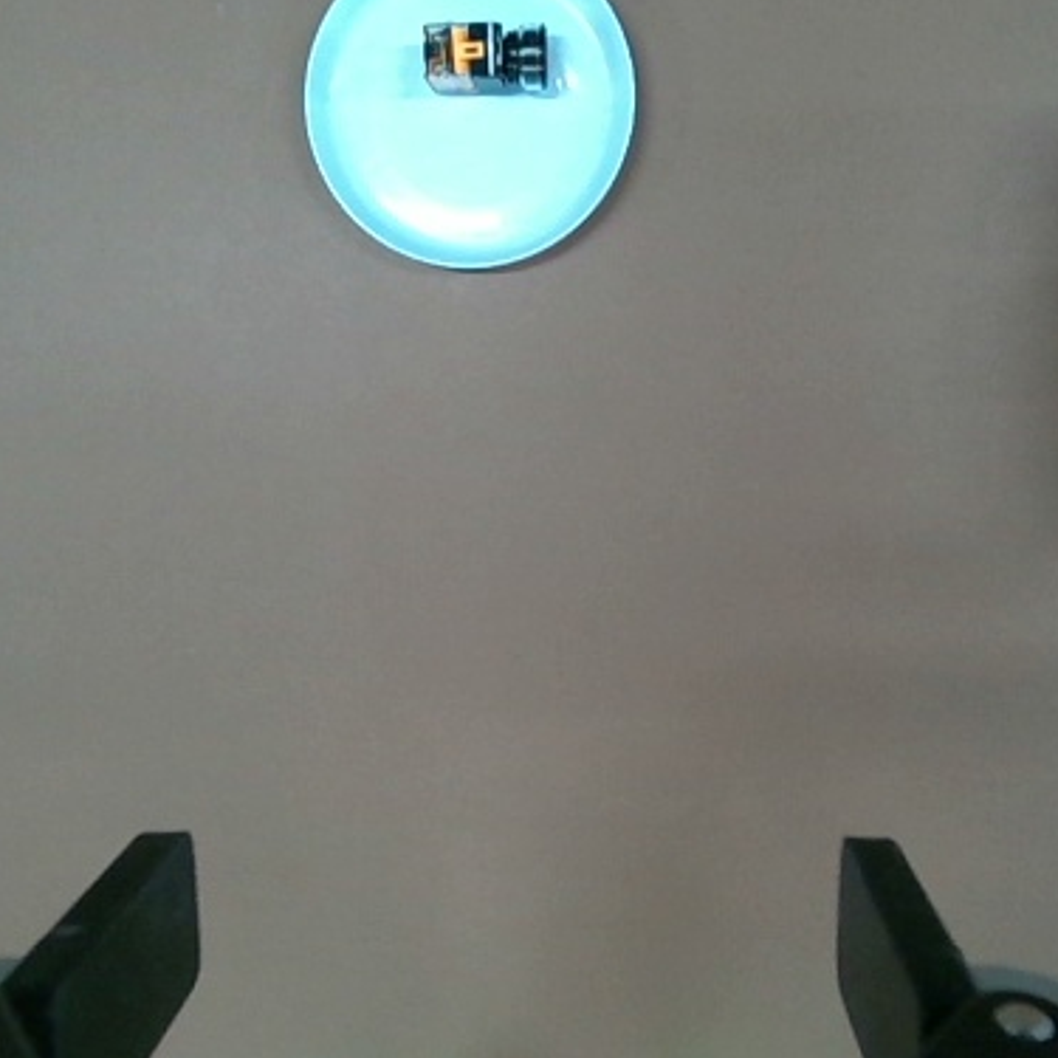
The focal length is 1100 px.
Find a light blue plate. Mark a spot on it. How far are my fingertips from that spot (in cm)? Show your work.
Where the fingertips would meet: at (518, 899), depth ≈ 16.4 cm
Light blue plate: at (450, 179), depth ≈ 62.4 cm
Ahead = object depth − fingertip depth = 62.4 − 16.4 = 46.0 cm
Right of the fingertips ≈ -6.8 cm
Down from the fingertips ≈ -23.8 cm
Straight-line distance = √(ahead² + right² + down²) = √(46.0² + (-6.8)² + (-23.8)²) = 52.2 cm
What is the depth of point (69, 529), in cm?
66.3
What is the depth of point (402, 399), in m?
0.645
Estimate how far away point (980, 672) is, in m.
0.648
